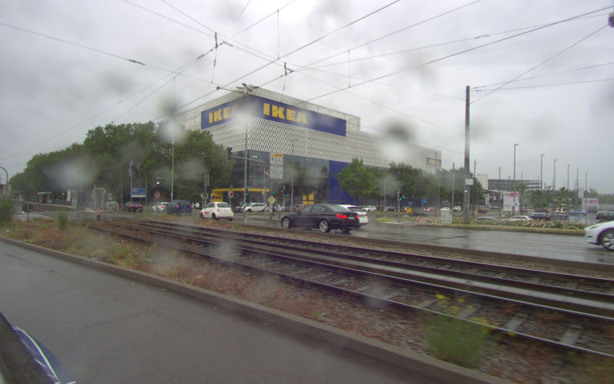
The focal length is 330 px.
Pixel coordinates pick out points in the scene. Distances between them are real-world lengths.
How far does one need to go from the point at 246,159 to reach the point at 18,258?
2859 cm

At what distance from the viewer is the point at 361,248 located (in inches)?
482

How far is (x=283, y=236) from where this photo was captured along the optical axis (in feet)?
52.1

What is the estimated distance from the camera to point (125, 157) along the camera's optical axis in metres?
76.8

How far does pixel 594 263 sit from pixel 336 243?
7821mm

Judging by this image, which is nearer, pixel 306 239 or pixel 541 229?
pixel 306 239

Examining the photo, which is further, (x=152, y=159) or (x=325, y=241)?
(x=152, y=159)

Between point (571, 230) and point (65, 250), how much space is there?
2974cm

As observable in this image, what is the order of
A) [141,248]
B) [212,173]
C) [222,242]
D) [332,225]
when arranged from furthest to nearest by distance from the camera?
1. [212,173]
2. [332,225]
3. [222,242]
4. [141,248]

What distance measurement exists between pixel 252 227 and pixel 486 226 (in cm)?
1738

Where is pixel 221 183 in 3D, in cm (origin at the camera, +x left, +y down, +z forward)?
(1961, -184, 7464)

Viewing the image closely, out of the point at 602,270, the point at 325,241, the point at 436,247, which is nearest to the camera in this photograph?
the point at 602,270

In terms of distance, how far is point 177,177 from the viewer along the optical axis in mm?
65602

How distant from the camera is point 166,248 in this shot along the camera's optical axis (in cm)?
1130

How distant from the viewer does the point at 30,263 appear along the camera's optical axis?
7.88 m

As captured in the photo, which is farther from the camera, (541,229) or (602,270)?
(541,229)

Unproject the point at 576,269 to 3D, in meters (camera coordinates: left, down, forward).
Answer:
(-6.63, 1.86, 8.17)

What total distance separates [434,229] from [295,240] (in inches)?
702

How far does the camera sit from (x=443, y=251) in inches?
420

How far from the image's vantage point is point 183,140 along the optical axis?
231 ft

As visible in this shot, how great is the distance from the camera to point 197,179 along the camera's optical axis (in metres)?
66.2

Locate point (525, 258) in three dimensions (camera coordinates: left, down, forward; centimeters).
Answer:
(-594, 175, 902)

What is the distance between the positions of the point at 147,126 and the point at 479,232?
250ft
